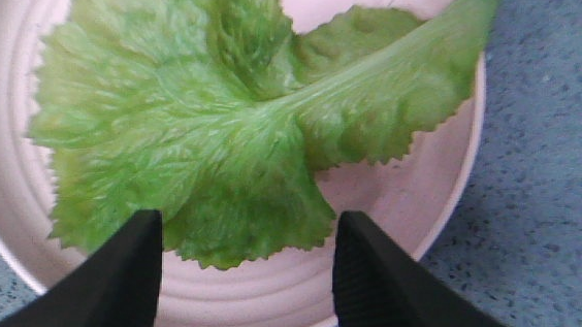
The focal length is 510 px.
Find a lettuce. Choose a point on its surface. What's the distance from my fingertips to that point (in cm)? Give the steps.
Where the fingertips would meet: at (251, 249), depth ~ 12.0 cm
Lettuce: at (188, 106), depth ~ 18.7 cm
Forward = object depth - fingertip depth = 18.7 - 12.0 = 6.7 cm
Right of the fingertips ~ -2.3 cm
Down from the fingertips ~ -3.5 cm
Straight-line distance = sqrt(forward**2 + right**2 + down**2) = sqrt(6.7**2 + (-2.3)**2 + (-3.5)**2) = 7.9 cm
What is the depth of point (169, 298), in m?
0.194
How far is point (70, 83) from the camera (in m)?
0.197
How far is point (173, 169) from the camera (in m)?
0.184
